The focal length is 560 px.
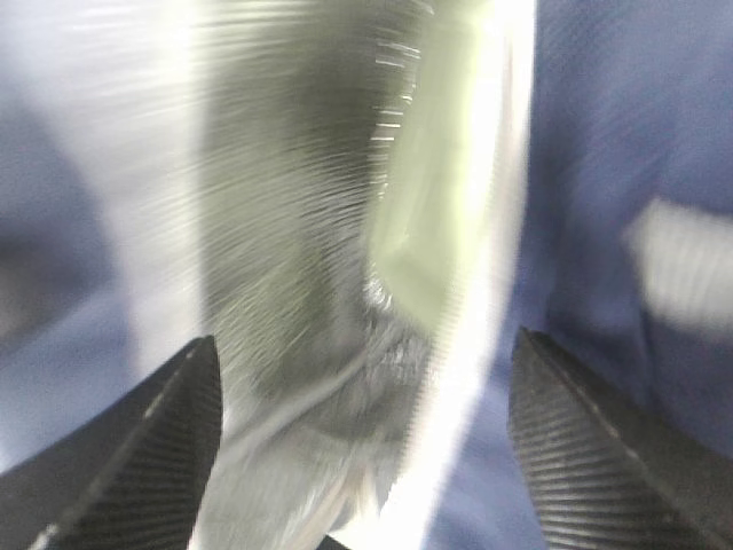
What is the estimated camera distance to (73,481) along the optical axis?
0.227 ft

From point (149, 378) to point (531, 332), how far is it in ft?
0.240

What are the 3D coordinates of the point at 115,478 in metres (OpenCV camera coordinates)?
(-0.032, 0.029, 0.072)

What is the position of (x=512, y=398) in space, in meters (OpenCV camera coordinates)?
(0.030, 0.030, 0.116)

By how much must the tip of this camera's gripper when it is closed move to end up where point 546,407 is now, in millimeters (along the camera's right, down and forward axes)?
(32, 1, -23)

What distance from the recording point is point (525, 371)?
10.8 cm

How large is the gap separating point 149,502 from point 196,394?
22mm

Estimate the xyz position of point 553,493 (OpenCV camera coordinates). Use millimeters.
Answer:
(32, 41, 97)

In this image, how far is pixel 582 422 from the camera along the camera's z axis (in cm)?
8.6

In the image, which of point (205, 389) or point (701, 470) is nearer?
point (701, 470)

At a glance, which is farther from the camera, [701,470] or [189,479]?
[189,479]

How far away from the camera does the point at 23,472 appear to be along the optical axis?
72mm

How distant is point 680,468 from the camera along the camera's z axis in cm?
7.1

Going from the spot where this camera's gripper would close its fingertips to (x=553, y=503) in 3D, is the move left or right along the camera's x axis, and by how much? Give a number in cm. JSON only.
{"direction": "right", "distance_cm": 3.3}

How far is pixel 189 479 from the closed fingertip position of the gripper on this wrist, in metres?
0.040

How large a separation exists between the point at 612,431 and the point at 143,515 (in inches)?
2.67

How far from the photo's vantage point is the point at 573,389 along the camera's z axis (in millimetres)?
92

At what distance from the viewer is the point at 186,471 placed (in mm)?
98

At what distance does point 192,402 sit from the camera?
0.101 metres

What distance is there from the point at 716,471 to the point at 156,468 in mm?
77

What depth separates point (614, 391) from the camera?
0.302 feet

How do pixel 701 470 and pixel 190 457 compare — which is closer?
pixel 701 470

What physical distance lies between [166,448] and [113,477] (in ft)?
0.060
